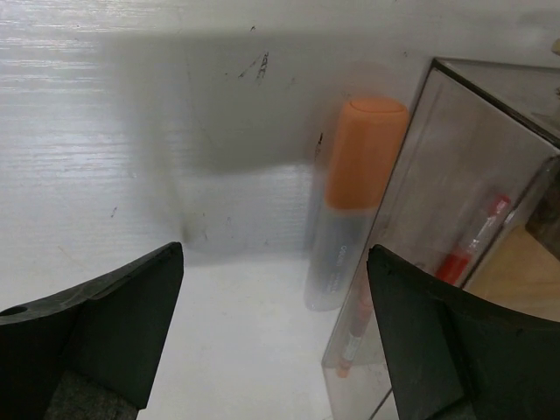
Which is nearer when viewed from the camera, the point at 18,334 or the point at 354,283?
the point at 18,334

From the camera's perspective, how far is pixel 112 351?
3.57 inches

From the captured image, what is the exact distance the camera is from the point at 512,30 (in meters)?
0.116

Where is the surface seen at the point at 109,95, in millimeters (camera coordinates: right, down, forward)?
(-57, -36, 109)

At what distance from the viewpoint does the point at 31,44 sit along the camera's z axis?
0.096m

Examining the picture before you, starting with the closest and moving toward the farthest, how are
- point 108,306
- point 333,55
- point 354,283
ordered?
1. point 108,306
2. point 333,55
3. point 354,283

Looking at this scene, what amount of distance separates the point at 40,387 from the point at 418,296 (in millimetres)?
87

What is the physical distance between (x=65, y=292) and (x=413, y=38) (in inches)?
5.14

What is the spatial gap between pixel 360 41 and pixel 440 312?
0.279 feet

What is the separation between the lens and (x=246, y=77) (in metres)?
0.112

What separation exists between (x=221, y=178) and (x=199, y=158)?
1.2 centimetres

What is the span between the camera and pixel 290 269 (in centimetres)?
17.8

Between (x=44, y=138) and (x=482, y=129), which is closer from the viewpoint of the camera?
(x=44, y=138)

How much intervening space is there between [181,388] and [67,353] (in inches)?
7.76

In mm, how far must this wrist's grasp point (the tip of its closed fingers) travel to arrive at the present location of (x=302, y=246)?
23

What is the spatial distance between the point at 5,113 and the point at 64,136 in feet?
0.054

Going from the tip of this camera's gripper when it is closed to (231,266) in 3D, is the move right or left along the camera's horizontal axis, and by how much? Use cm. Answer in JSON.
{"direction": "left", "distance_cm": 2.2}

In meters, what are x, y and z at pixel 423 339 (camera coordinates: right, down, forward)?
(0.035, 0.034, 0.088)

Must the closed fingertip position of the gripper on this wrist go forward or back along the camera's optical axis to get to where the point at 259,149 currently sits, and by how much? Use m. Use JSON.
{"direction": "back", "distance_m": 0.019}

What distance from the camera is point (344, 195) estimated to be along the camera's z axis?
0.453 ft

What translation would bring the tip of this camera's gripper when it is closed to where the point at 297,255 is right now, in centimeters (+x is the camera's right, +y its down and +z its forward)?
(1.0, 0.5, 2.2)

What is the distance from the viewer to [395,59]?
11.6 centimetres

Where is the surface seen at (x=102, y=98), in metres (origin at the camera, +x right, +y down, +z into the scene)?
(-0.059, -0.035, 0.109)

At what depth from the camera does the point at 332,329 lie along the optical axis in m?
0.223

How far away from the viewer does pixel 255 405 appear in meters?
0.282

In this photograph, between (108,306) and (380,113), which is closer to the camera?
(108,306)

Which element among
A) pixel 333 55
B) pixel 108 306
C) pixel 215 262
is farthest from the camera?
pixel 215 262
